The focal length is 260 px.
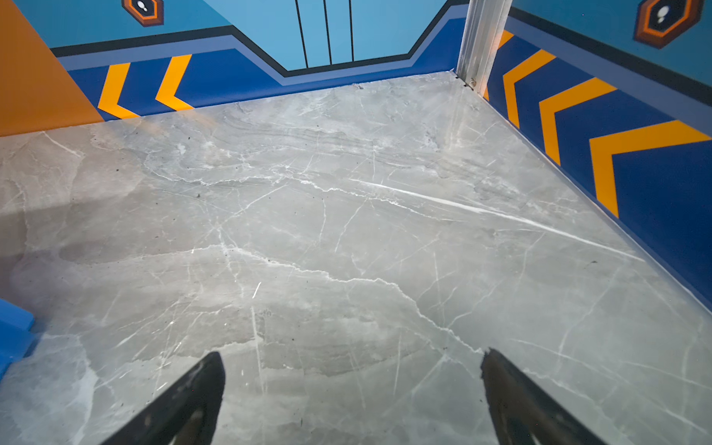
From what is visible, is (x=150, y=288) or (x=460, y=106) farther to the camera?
(x=460, y=106)

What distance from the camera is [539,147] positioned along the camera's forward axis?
351mm

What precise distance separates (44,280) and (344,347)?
244 mm

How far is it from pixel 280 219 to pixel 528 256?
0.659 ft

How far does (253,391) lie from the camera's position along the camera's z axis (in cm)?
15.1

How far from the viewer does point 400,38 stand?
1.297 ft

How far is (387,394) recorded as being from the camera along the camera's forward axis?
5.78 inches

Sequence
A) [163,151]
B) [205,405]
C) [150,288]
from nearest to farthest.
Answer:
[205,405] < [150,288] < [163,151]

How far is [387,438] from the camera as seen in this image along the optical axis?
0.136m

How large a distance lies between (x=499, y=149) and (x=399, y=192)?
0.415 feet

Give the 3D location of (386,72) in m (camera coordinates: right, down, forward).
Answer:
(0.050, -0.234, 0.426)

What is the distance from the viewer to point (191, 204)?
0.247 metres

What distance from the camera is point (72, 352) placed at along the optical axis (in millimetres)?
169

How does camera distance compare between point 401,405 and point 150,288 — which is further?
point 150,288

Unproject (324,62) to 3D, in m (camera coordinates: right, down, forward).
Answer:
(-0.050, -0.234, 0.398)

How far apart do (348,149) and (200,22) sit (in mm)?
266

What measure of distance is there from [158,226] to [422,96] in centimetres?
33.9

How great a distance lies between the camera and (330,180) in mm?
259

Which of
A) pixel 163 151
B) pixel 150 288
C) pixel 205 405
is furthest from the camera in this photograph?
pixel 163 151

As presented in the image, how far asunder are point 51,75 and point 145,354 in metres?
0.425

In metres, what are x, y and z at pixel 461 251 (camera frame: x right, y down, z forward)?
(0.081, 0.021, 0.201)

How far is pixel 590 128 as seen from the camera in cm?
28.1
